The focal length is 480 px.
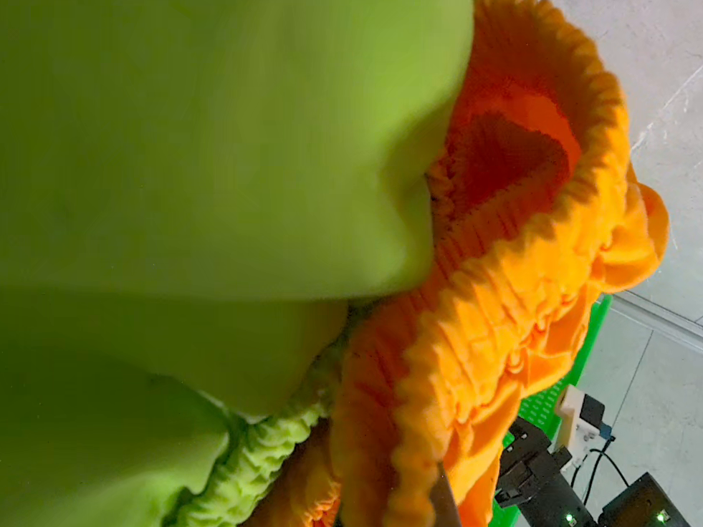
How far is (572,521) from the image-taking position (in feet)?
1.581

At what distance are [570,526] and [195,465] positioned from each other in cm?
50.7

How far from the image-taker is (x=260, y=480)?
10.4cm

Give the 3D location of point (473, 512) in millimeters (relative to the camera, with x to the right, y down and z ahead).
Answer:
(26, 47, 103)

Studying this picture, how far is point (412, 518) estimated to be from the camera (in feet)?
0.221

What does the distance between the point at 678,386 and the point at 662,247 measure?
86.4 cm

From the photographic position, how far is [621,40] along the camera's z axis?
293 mm

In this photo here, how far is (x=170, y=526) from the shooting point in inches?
3.65

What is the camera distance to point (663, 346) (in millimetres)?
798

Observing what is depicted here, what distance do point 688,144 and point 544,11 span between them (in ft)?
1.190

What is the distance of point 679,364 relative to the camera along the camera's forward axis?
78.3 centimetres

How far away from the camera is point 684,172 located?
1.280 ft

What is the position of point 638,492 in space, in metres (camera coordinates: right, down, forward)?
(0.280, 0.206, 0.466)

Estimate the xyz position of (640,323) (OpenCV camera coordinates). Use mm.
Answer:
(514, 98, 822)

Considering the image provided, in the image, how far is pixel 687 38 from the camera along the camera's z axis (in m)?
0.263
